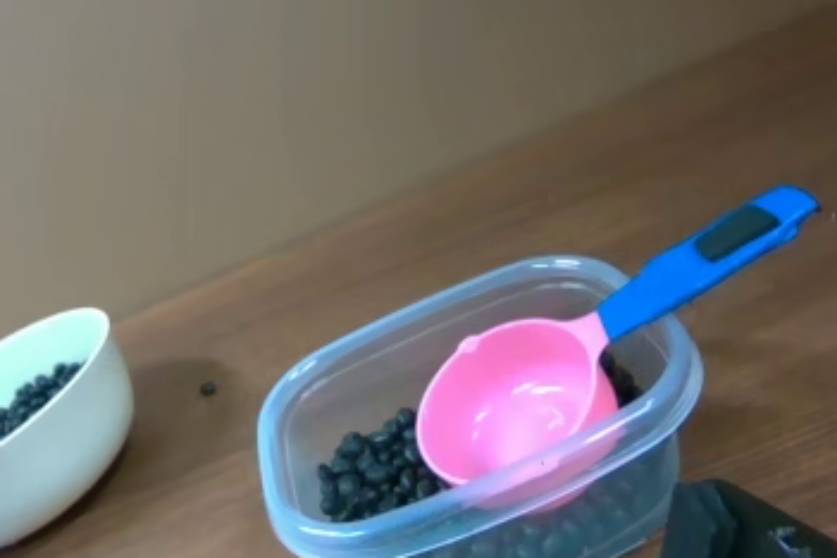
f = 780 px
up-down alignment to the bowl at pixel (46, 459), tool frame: Down: 20.3 cm
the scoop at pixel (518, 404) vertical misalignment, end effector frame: Down: 11.4 cm
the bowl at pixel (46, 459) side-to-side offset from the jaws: Left: 13.9 cm
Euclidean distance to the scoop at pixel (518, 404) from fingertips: 22.0 cm
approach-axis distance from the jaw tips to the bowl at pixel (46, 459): 24.1 cm
